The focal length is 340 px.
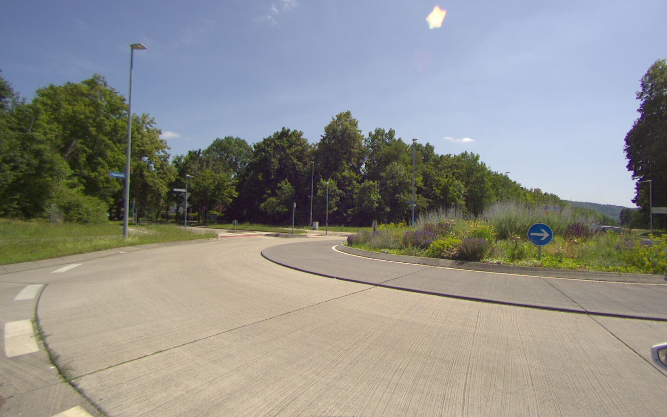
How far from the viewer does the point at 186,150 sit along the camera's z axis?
6064 centimetres

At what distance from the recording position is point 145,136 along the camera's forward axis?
1692 inches

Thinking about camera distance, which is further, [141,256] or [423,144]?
[423,144]

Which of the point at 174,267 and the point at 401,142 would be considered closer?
the point at 174,267

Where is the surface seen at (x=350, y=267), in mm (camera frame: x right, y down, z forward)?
(366, 1343, 8550)

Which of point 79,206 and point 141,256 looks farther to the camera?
point 79,206

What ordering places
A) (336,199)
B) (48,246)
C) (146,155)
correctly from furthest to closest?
(336,199) > (146,155) > (48,246)

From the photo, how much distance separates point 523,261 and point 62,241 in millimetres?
14895

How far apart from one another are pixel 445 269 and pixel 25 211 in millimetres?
25717

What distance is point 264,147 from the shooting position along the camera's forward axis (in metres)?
58.3

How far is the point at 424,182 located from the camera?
60431 millimetres

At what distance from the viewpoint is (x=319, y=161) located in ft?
178

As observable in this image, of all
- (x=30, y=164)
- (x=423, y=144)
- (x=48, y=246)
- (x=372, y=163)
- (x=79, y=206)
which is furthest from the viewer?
(x=423, y=144)

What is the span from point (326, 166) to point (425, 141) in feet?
80.6

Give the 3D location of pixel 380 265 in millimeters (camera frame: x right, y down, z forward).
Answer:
(1140, 1335, 8732)

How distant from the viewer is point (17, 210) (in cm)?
2050

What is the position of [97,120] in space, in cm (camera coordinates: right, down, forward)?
(-2244, -815, 3214)

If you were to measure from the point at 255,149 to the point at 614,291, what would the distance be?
61148 mm

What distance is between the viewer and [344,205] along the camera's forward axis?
53058mm

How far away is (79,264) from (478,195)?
6948 centimetres

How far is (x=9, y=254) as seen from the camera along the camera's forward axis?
30.2 ft

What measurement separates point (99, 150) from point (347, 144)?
113 ft

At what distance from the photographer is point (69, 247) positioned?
10.8m
